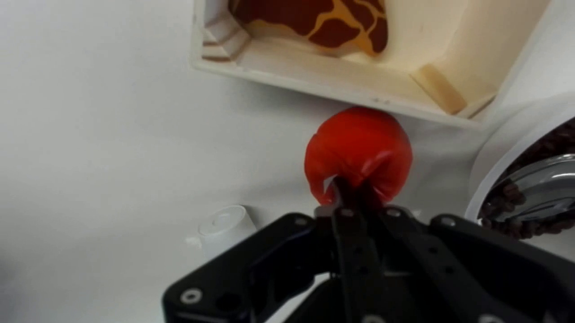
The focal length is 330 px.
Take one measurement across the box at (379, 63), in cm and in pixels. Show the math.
Physical size ~ 13.2 cm
Opposite edges: (191, 63), (515, 63)
Size in pixels = 515 - 191 = 324 px
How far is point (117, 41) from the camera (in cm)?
18.6
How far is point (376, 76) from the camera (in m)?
0.174
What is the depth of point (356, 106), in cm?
18.7
